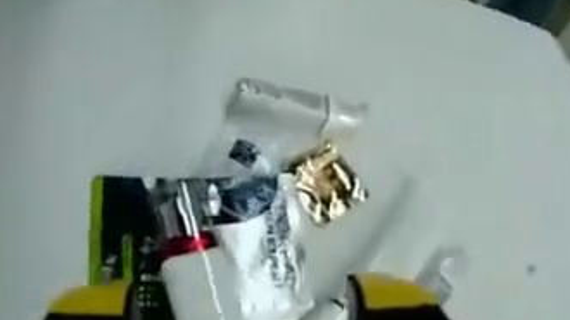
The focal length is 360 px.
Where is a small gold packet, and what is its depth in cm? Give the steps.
Position in the image: (329, 187)
Opposite edges: (305, 154), (345, 213)
Size in pixels = sqrt((345 - 305)^2 + (213 - 154)^2) = 71 px
Physical size: about 6.2 cm
Depth = focal length * physical size / size in pixels = 360 * 6.2 / 71 = 31.4 cm
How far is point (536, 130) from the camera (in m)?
0.42
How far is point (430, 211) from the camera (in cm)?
30.5
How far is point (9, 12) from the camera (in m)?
0.33
